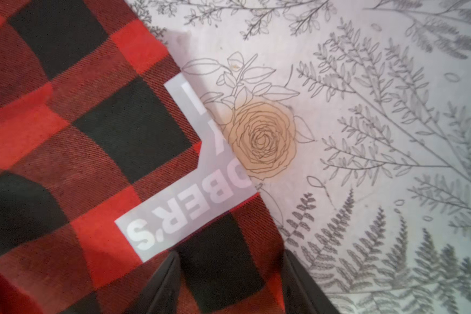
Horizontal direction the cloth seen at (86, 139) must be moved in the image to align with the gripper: right.
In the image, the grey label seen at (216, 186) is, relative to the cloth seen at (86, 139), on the right.
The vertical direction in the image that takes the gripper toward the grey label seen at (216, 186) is up.
